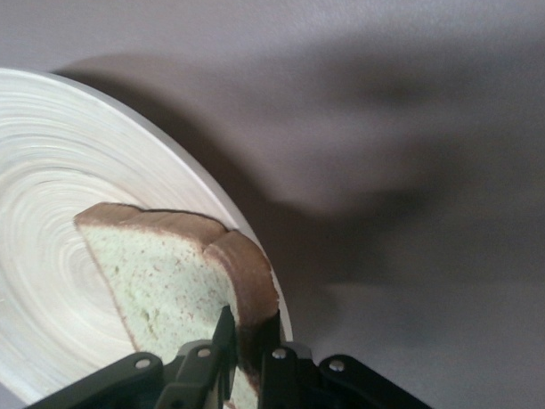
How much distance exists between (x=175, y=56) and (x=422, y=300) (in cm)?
19.1

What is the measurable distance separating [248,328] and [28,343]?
27.2cm

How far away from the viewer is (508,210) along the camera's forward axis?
162 mm

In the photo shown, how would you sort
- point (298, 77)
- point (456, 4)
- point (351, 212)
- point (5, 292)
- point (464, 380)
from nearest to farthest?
1. point (456, 4)
2. point (298, 77)
3. point (351, 212)
4. point (464, 380)
5. point (5, 292)

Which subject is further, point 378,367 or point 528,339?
point 378,367

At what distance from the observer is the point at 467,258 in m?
0.177

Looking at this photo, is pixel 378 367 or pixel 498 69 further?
pixel 378 367

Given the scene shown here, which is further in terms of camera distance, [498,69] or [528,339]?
[528,339]

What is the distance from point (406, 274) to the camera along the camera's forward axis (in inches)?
7.54

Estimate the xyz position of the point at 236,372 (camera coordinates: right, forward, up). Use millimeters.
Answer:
(-16, 149, -73)

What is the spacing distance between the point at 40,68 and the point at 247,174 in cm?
14.3

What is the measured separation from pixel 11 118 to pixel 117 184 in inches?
2.72

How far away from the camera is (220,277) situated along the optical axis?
5.89 inches

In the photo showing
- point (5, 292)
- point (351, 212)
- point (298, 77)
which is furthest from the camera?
point (5, 292)

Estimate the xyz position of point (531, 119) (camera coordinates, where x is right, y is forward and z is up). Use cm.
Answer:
(11.1, 14.5, 3.6)

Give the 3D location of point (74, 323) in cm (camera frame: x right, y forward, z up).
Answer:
(-16.6, 28.8, -9.9)

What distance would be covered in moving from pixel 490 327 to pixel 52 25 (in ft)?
0.979

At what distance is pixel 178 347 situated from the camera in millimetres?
193

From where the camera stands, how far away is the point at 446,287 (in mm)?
187

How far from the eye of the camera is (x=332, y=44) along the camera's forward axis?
156mm

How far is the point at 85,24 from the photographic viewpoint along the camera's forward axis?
7.41 inches

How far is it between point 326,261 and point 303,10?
0.432ft

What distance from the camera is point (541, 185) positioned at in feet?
0.505
